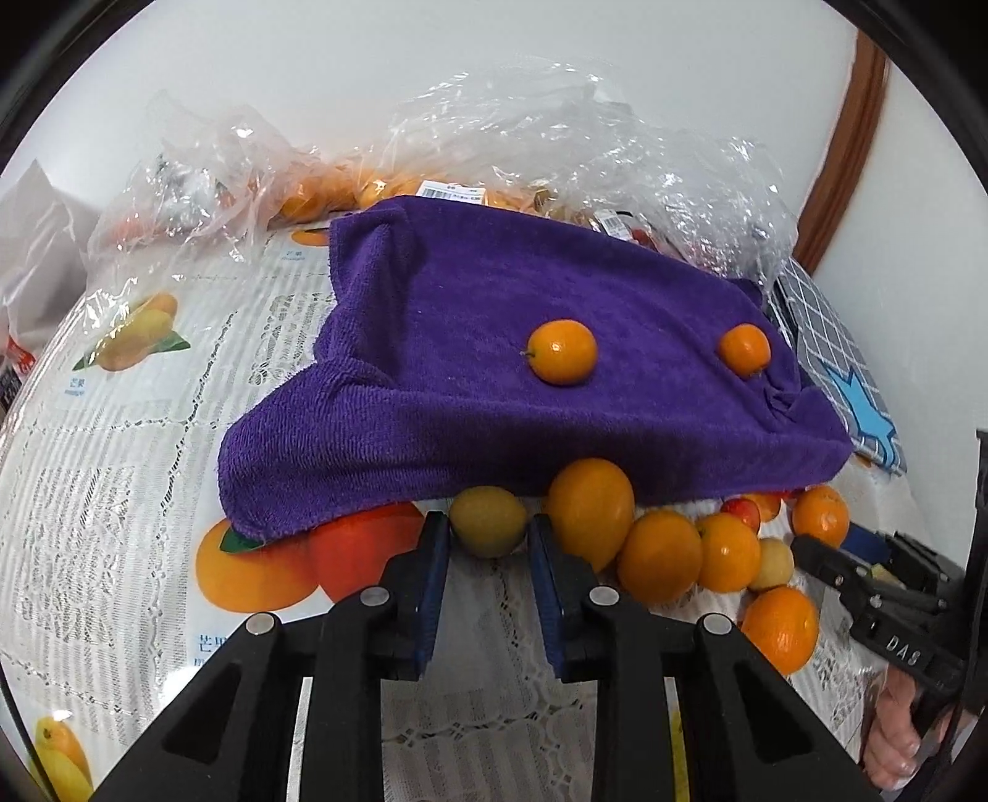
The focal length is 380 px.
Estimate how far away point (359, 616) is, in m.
0.07
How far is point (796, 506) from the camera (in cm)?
17.3
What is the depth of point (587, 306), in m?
0.24
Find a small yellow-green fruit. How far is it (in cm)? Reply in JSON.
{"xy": [487, 520], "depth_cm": 11.3}
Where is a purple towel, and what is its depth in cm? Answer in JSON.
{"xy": [525, 383], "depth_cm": 17.8}
